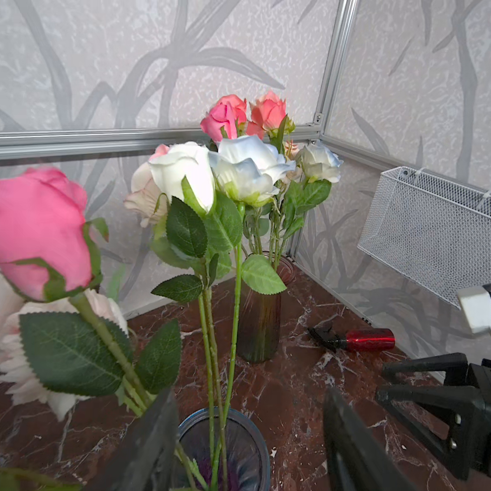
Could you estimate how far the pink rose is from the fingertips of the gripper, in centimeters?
11
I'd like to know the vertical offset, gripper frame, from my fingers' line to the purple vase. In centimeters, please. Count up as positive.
-22
